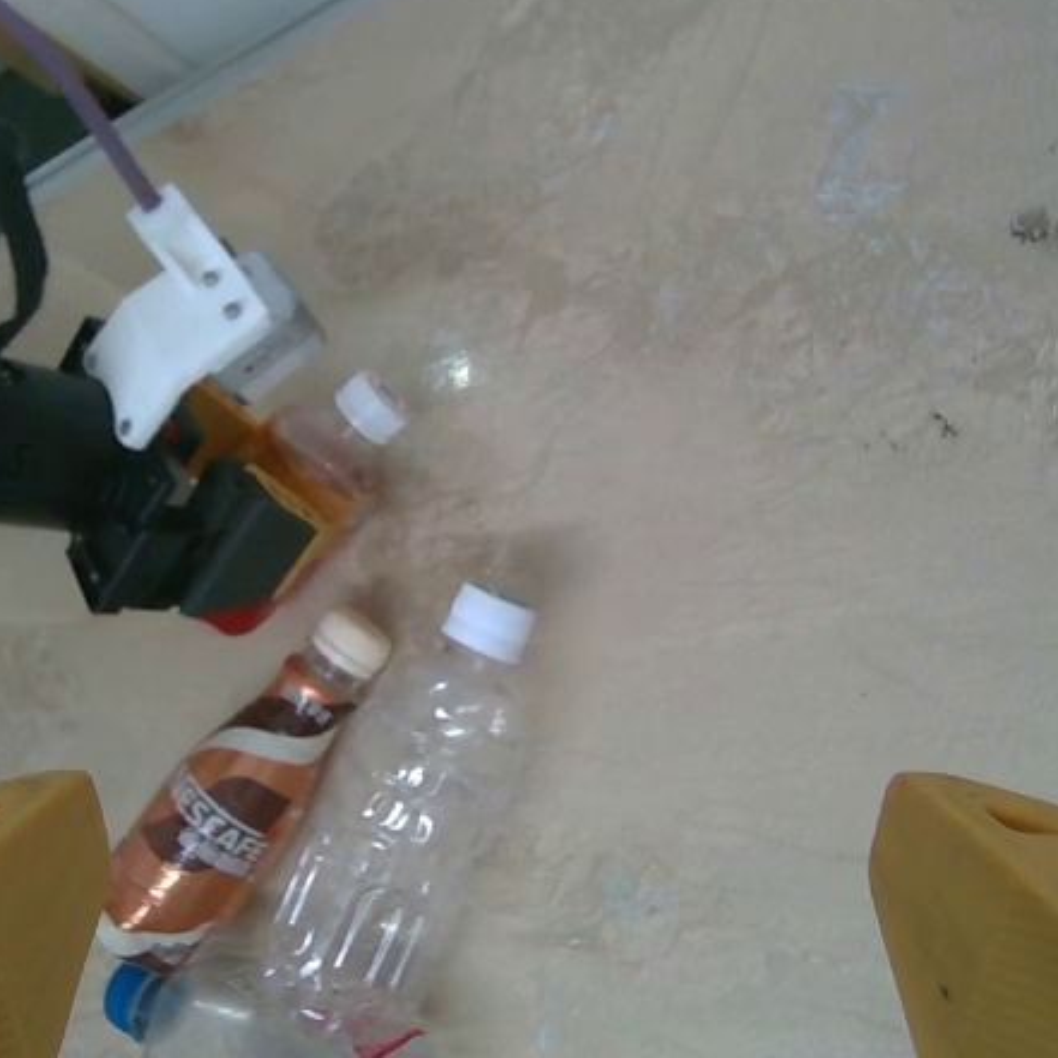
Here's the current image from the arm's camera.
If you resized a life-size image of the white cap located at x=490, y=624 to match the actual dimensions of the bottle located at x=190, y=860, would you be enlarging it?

Yes.

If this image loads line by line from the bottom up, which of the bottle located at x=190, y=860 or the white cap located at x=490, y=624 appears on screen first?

The bottle.

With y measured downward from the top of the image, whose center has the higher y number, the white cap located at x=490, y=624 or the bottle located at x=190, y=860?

The bottle.

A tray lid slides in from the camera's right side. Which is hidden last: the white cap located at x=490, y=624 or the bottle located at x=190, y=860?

The bottle.

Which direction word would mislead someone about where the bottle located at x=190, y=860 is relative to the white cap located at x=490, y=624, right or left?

Right.

